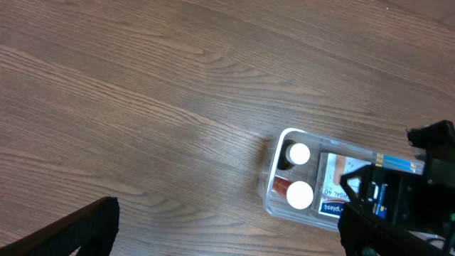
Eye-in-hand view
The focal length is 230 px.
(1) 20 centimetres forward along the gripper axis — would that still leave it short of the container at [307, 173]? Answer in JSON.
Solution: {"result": true}
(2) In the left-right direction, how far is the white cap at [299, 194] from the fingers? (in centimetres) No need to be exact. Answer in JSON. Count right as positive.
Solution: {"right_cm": 9}
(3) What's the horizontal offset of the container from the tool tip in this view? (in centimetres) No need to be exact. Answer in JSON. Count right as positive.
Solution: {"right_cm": 15}
